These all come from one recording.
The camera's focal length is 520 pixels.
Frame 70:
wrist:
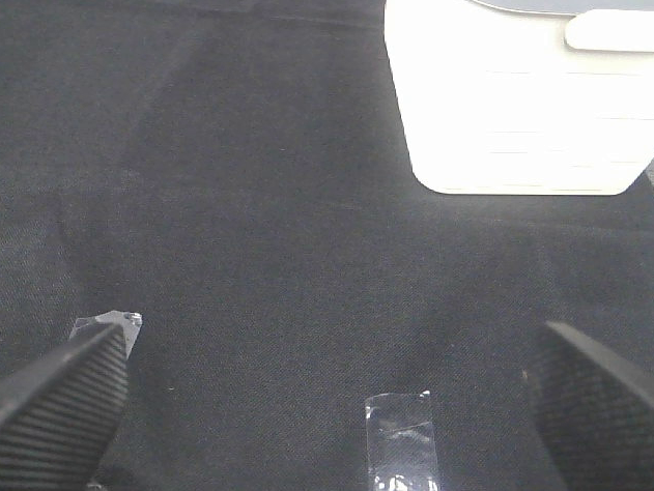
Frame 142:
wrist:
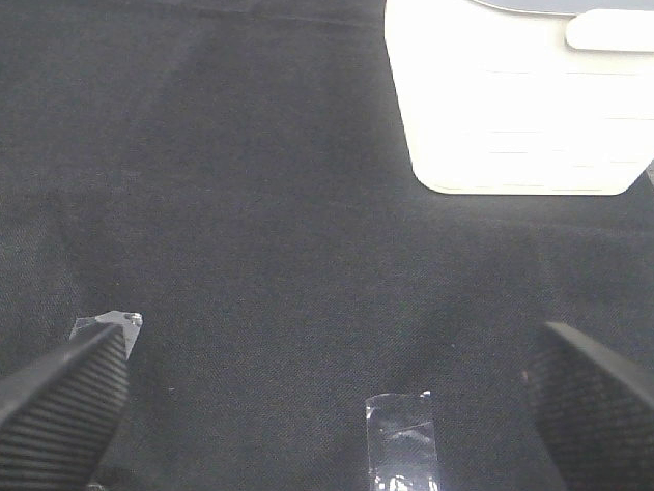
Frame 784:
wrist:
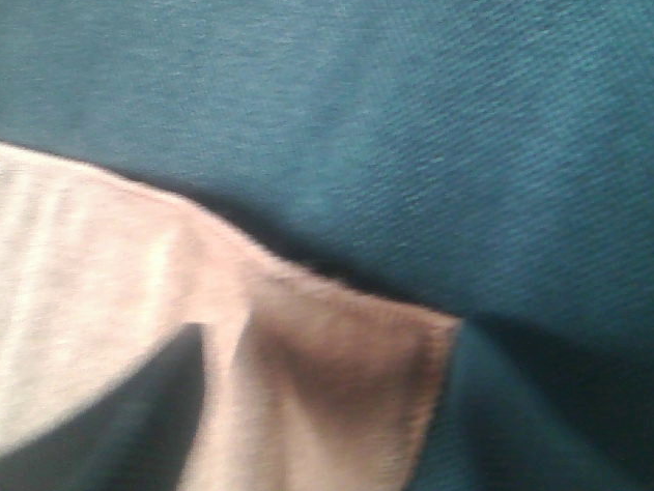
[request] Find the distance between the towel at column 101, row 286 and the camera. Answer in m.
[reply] 0.156 meters
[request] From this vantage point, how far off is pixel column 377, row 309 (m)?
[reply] 0.122 meters
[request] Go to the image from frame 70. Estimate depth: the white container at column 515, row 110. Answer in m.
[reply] 0.374 meters
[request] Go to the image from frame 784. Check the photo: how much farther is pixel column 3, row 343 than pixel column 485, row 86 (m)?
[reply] 0.065 meters
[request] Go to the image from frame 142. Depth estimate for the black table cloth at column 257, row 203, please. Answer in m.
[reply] 0.423 meters
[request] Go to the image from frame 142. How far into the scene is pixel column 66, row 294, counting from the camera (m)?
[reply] 0.369 meters
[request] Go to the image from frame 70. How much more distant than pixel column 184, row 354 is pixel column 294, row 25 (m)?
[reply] 0.201 meters
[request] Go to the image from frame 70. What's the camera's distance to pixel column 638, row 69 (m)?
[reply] 0.345 meters
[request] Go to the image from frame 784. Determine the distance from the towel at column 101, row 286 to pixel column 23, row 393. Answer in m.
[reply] 0.051 meters
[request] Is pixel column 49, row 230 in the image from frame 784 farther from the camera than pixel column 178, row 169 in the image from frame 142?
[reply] no
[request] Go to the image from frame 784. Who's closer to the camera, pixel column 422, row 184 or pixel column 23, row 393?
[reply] pixel column 422, row 184
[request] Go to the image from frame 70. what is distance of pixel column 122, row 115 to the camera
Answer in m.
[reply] 0.465 meters
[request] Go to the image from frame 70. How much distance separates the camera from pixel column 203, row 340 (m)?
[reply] 0.359 meters
